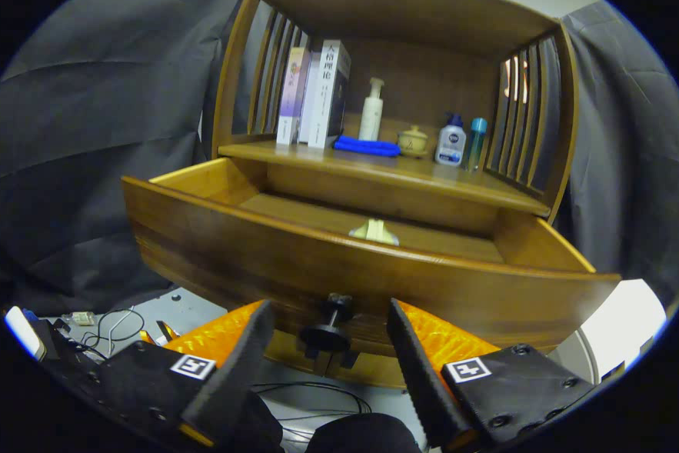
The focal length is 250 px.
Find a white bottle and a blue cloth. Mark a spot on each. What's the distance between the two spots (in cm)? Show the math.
White bottle: at (372, 102), depth ≈ 51.6 cm
Blue cloth: at (365, 147), depth ≈ 49.1 cm
Gap in the image plane ≈ 13.1 cm
Depth gap = 51.6 − 49.1 = 2.5 cm
Distance = √(gap in the image plane² + depth gap²) = √(13.1² + 2.5²) = 13.3 cm
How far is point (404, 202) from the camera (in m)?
0.456
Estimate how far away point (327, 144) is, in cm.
49.6
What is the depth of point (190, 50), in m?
0.669
